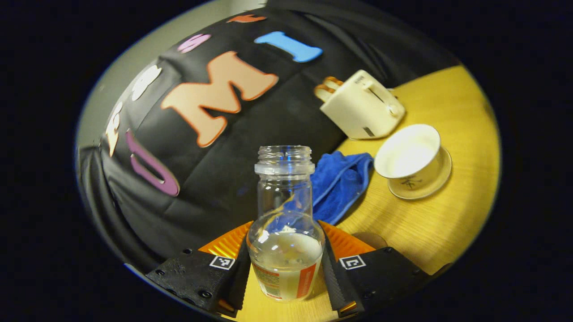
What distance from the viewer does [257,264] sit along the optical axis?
8.0cm

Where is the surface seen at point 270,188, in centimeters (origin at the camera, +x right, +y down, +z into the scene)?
(-1.0, 1.9, 9.1)

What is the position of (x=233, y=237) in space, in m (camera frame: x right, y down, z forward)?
(-0.043, 0.069, 0.099)

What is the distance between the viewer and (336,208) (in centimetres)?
23.8

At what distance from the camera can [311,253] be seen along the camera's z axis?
0.080 metres

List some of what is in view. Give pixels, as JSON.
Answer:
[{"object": "open white teacup", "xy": [412, 156]}]

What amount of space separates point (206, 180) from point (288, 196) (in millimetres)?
483

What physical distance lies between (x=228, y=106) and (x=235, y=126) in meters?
0.086

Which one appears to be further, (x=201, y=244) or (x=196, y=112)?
(x=201, y=244)

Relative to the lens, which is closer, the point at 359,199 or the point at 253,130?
the point at 359,199

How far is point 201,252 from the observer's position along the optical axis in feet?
0.216

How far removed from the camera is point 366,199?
216 mm

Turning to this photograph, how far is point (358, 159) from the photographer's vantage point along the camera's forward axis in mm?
267

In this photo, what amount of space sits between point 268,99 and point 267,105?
0.99 inches

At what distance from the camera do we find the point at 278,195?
0.091 m

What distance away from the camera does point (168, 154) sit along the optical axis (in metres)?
0.425

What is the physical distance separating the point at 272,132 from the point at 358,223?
1.287ft

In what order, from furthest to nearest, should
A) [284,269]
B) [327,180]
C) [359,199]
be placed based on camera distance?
1. [327,180]
2. [359,199]
3. [284,269]
